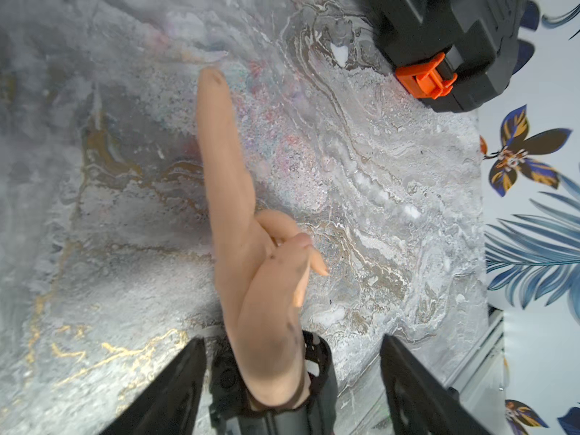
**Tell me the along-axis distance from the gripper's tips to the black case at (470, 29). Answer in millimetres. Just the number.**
197

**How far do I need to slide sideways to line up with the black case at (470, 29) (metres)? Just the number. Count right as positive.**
+0.151

